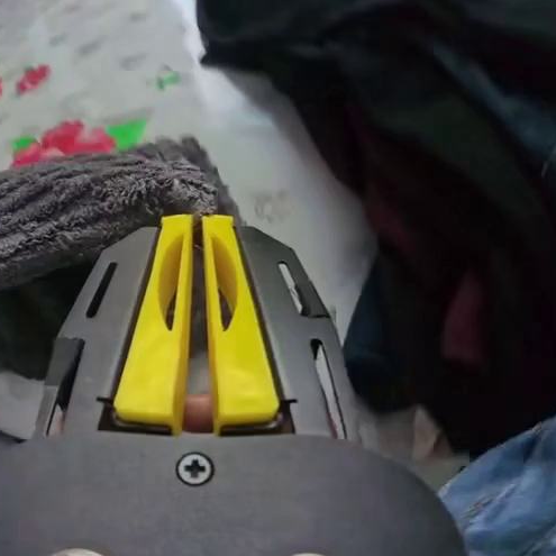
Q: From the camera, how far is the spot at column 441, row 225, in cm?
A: About 23.2 cm
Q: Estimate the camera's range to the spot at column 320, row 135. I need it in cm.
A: About 38.4 cm
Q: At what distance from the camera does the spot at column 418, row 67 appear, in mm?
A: About 229 mm
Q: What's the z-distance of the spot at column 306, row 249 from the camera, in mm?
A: About 371 mm
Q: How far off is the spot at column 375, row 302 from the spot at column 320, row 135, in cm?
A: About 21.5 cm
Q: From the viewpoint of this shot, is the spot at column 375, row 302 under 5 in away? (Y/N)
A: N
